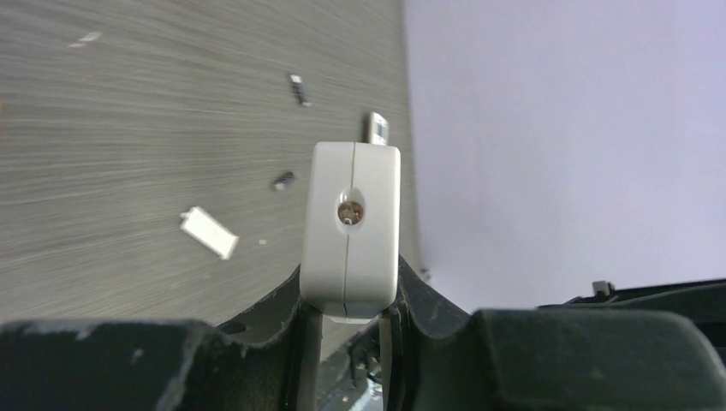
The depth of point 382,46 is 72.6 centimetres.
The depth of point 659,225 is 70.5 centimetres.
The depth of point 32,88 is 24.0 centimetres.
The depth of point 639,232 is 72.1 centimetres.
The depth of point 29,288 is 23.6 centimetres.
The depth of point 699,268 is 68.5 centimetres.
